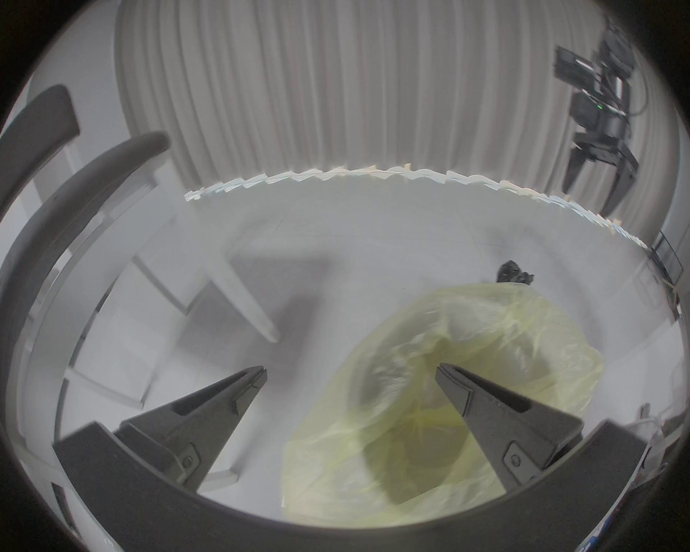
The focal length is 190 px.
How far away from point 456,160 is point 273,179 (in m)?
1.25

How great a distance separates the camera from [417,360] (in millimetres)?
156

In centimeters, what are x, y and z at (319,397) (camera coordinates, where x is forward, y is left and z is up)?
(34.0, 5.4, -24.9)

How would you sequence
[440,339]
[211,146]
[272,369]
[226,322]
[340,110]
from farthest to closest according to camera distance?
[211,146] → [340,110] → [226,322] → [272,369] → [440,339]

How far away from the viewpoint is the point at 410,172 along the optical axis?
3.453 ft

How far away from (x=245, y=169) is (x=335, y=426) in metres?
1.57

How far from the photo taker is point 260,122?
2.974 feet

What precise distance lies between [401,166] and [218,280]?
47.69 inches

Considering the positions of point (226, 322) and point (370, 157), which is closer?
point (226, 322)

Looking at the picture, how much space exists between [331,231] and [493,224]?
71.6 cm

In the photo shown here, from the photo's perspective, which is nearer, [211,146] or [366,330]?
[366,330]

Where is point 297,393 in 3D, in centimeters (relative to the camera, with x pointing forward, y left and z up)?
(34.6, 10.3, -24.6)

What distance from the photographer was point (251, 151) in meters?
1.07

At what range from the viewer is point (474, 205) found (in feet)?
2.58

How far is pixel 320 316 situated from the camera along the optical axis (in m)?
0.46

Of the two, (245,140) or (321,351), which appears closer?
(321,351)

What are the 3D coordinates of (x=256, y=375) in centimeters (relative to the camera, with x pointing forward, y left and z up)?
(8.3, 4.6, -5.1)

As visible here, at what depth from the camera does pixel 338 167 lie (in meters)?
1.11

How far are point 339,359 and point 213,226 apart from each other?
3.094 feet

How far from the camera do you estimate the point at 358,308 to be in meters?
0.47

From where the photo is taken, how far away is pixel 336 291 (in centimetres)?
51.3

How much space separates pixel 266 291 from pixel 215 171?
1325mm

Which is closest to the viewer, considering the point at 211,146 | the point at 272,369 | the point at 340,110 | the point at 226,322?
the point at 272,369
